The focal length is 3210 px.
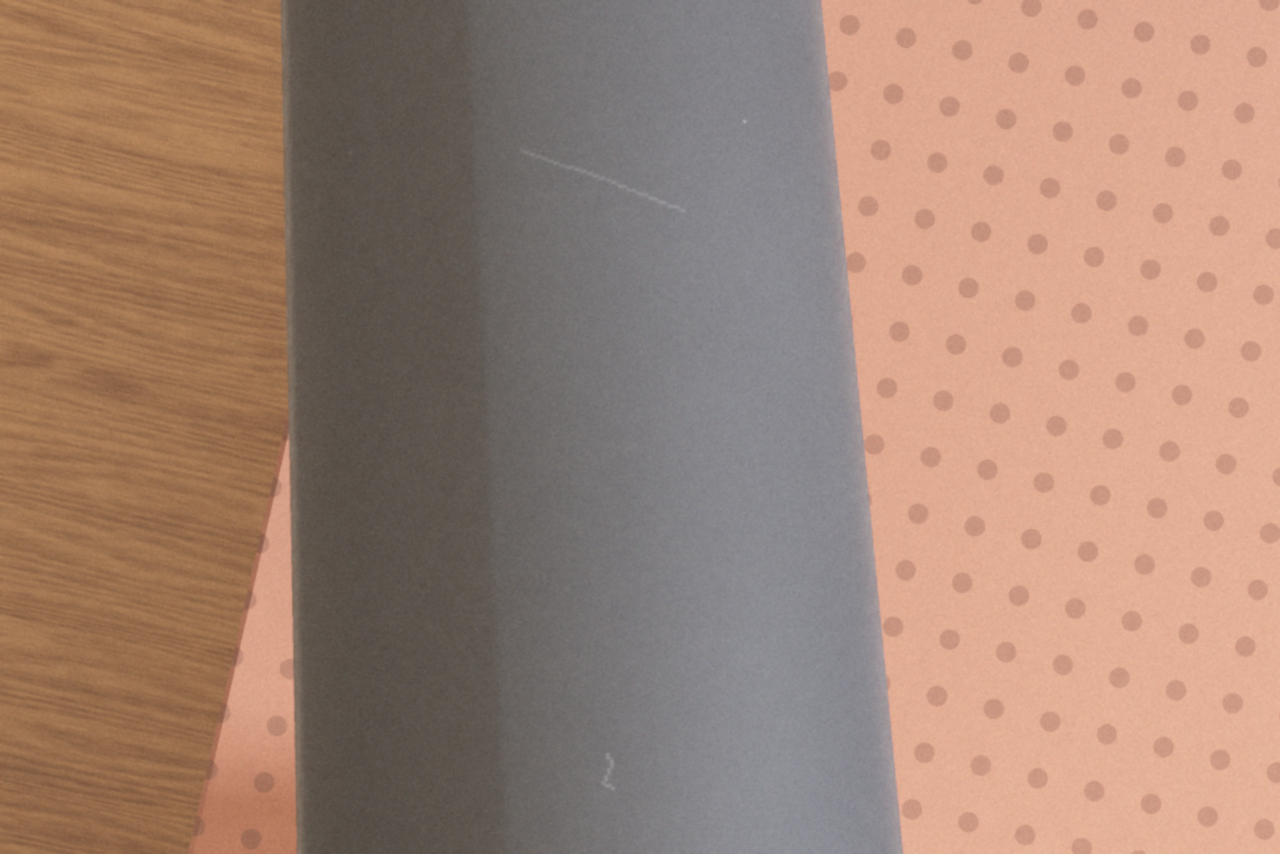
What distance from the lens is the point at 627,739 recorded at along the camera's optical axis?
1.238 ft

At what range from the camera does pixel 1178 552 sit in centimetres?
107.6

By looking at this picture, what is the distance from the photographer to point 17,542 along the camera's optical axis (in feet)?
5.666

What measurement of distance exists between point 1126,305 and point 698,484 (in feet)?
2.307

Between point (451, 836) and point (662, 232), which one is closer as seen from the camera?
point (451, 836)

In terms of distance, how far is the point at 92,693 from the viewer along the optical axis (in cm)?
172.5

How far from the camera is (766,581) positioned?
392 mm

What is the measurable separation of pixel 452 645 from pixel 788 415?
0.054 metres

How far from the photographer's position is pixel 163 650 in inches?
67.93

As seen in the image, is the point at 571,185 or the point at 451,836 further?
the point at 571,185

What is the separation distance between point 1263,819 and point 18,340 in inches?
34.27

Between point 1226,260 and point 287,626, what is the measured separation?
0.339m

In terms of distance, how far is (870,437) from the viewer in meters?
1.077

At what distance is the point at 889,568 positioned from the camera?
42.35 inches

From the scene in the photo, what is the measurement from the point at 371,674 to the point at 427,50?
8.4 cm

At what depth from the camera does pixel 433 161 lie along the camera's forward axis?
412 millimetres

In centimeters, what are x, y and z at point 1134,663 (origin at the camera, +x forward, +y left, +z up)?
(107.5, -16.6, -7.9)

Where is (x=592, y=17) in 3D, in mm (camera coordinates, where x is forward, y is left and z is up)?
(416, 6, 53)

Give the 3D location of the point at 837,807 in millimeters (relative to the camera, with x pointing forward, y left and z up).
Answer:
(388, -24, -46)

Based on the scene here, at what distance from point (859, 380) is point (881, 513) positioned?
45 mm
